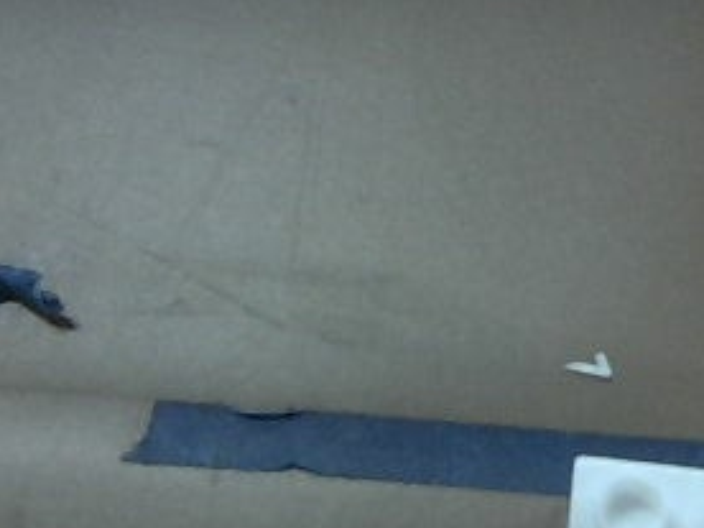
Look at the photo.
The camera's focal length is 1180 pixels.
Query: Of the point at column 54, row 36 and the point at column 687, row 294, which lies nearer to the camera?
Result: The point at column 687, row 294.
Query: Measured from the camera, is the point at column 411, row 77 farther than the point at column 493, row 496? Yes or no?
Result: Yes.
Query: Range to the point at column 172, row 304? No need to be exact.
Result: 199 mm.
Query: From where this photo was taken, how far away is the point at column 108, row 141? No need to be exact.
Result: 216 mm.
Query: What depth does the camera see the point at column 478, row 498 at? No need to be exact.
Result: 177 mm.
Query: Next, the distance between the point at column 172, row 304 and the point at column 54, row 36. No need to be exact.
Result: 62 mm.
